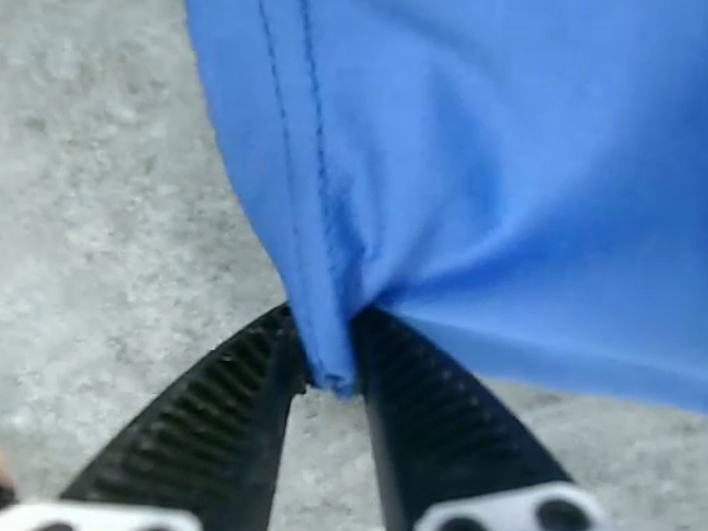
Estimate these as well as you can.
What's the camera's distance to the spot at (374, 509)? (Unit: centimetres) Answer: I'd say 15.7 centimetres.
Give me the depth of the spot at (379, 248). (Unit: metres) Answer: Close to 0.106 metres.
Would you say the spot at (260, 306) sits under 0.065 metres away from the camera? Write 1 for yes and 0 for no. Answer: 0
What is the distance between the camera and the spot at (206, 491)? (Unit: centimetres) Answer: It's about 8.6 centimetres away.
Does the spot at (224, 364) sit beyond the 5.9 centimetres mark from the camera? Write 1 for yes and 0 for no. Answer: 1
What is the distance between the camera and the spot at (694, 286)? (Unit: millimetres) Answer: Close to 100 millimetres.
